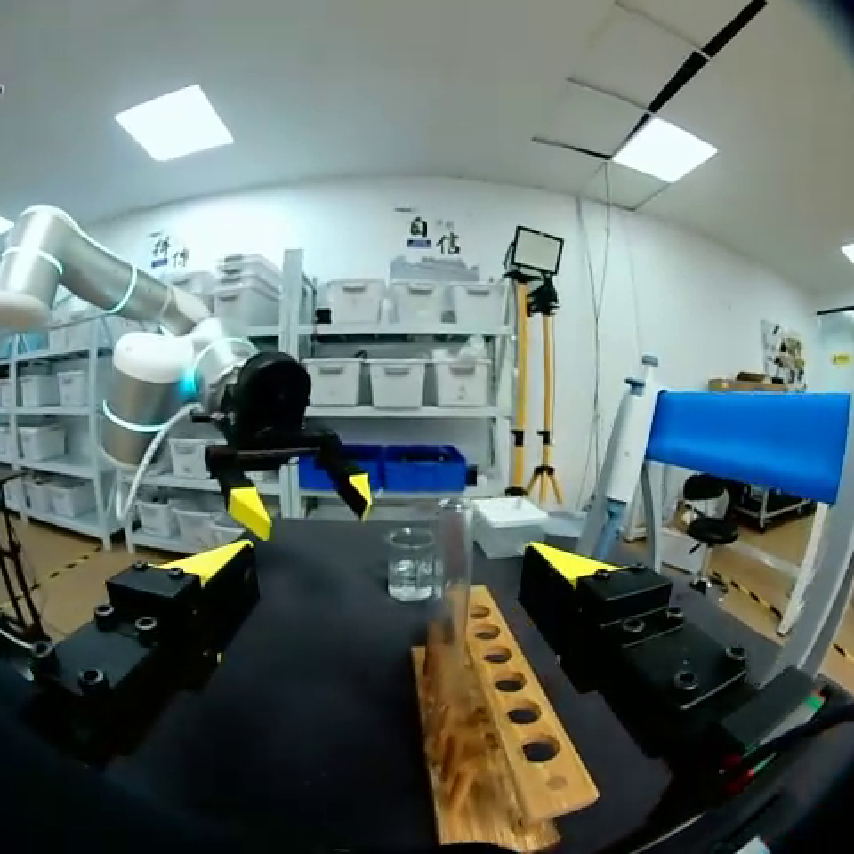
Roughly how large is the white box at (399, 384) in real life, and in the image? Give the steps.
Actual size ≈ 24.9 cm
Edges: (370, 384), (422, 384)
Apparent size = 422 - 370 = 52 px
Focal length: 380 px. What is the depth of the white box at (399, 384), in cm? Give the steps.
Depth = focal length · actual size / apparent size = 380 · 24.9 / 52 = 182.0 cm
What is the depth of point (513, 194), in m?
2.371
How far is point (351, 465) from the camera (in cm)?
35.2
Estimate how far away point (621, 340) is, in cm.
242.4
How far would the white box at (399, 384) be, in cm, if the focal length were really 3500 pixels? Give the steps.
Depth = focal length · actual size / apparent size = 3500 · 24.9 / 52 = 1676.0 cm
